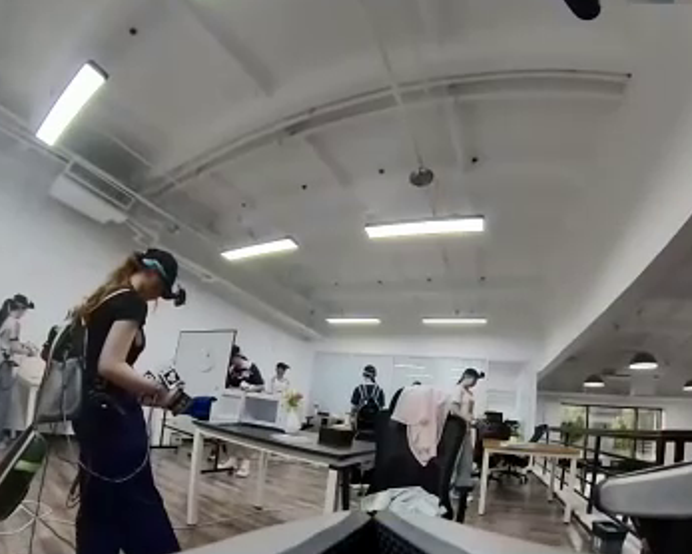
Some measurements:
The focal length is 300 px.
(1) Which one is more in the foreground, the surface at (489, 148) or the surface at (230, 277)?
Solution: The surface at (489, 148).
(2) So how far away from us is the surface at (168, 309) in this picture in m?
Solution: Its depth is about 4.52m.
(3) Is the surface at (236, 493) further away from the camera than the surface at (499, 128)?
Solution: no
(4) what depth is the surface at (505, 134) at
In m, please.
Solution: Its depth is about 2.87m.
